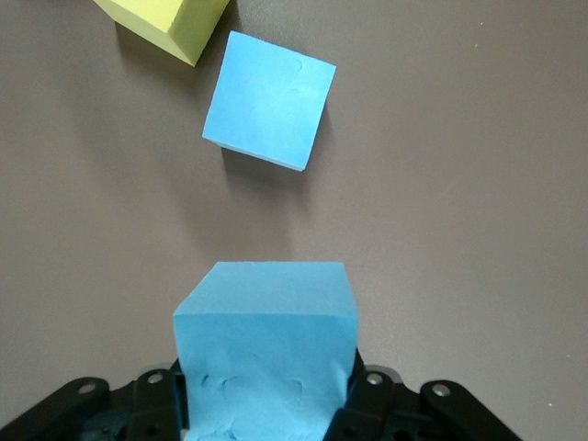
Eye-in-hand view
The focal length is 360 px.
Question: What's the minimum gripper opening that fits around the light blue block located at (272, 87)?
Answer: 5.9 cm.

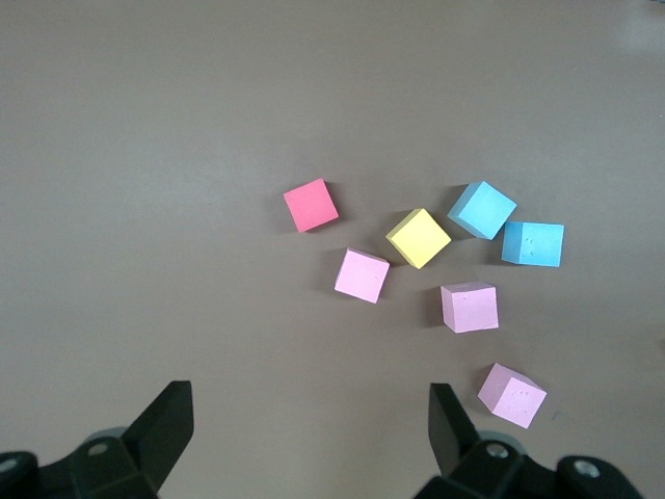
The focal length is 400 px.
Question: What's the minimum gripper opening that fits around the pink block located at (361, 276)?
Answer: 6.4 cm.

